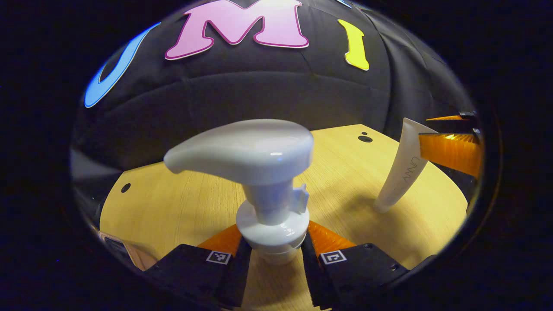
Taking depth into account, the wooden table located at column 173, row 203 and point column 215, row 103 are 10.7 inches apart.
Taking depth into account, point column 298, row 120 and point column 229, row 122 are 7.9 inches apart.
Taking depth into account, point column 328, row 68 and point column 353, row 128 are 10.9 inches apart.
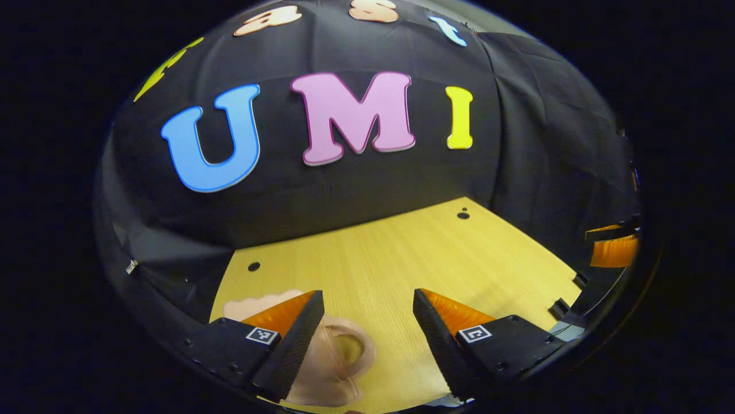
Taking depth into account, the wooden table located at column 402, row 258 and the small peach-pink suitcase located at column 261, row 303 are 17.9 inches apart.
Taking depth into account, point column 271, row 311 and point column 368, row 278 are 16.4 inches apart.
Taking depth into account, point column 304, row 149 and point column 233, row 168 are 8.4 inches apart.
